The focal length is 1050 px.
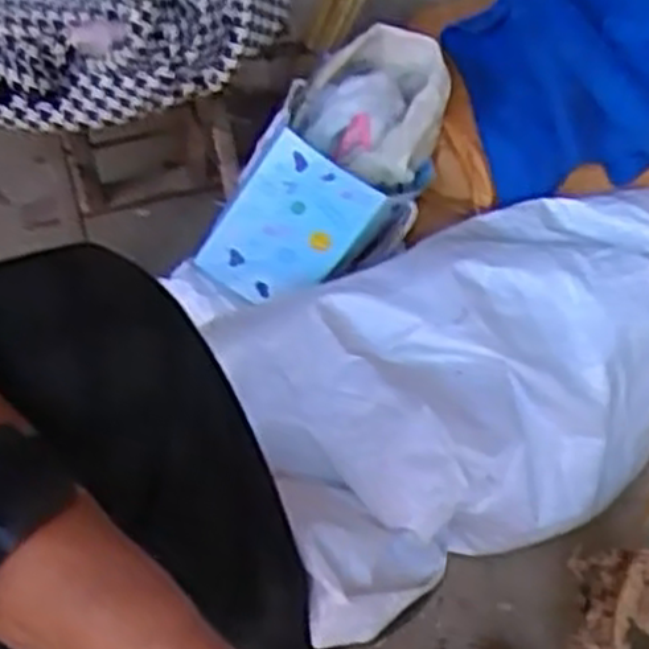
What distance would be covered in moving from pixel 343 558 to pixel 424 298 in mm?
206

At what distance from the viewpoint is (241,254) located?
2.928 ft

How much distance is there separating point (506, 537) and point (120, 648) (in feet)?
1.799

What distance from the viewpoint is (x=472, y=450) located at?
720mm

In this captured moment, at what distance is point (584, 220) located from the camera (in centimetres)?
87.1

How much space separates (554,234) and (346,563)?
1.100 ft

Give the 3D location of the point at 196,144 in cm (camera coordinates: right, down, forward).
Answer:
(-13.4, -18.7, 110.1)

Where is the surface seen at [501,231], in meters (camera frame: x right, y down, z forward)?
(0.145, -0.076, 0.859)

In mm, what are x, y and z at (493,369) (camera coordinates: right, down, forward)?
(126, 34, 781)

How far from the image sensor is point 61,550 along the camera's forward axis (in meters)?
0.331

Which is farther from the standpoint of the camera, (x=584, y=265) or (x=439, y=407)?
(x=584, y=265)

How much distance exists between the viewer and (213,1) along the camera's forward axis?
80.7cm

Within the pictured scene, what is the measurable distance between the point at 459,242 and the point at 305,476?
0.758 feet

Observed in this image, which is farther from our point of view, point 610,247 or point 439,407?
point 610,247

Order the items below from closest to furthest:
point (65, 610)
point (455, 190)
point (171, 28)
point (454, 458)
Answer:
point (65, 610), point (454, 458), point (171, 28), point (455, 190)

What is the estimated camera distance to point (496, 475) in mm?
740

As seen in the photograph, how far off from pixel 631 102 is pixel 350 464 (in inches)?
15.82

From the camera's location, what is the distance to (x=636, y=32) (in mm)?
893

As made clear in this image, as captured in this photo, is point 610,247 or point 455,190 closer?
point 610,247

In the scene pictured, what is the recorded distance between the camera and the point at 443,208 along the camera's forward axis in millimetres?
975

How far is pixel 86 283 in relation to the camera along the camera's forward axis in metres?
0.427

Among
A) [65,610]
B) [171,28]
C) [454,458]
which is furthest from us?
[171,28]
